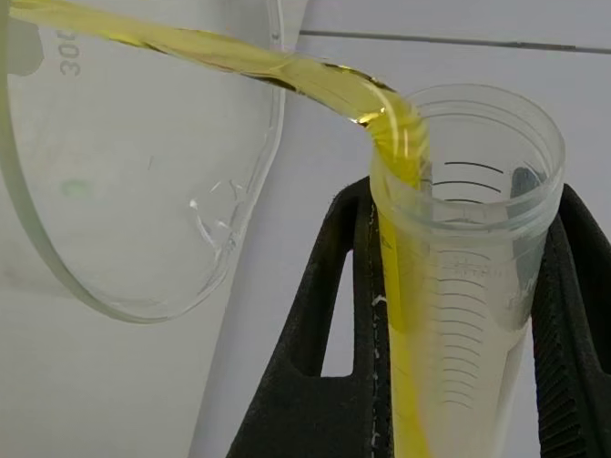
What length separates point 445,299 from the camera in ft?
0.463

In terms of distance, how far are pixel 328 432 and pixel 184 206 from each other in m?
0.227

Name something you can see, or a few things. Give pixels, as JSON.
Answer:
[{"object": "clear test tube", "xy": [455, 267]}, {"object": "beaker", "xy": [127, 158]}]

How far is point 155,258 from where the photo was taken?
29.5 cm

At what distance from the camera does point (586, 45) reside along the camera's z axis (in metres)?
0.374

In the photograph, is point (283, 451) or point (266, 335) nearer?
point (283, 451)

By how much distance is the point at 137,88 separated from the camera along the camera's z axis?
26.7cm

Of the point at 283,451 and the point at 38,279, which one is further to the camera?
the point at 38,279

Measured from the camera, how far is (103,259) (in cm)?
25.9

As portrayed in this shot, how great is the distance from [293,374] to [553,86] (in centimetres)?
33.1

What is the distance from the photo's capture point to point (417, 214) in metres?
0.131

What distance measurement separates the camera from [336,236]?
0.498 feet

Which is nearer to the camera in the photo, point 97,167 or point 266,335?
point 97,167

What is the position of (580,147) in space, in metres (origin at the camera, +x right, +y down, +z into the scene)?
(0.174, -0.052, 0.354)

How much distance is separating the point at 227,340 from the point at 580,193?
0.236m

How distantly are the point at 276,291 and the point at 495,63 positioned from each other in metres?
0.212

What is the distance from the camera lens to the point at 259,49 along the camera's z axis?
1.209ft

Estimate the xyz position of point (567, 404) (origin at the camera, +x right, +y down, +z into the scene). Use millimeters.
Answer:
(48, 33, 103)
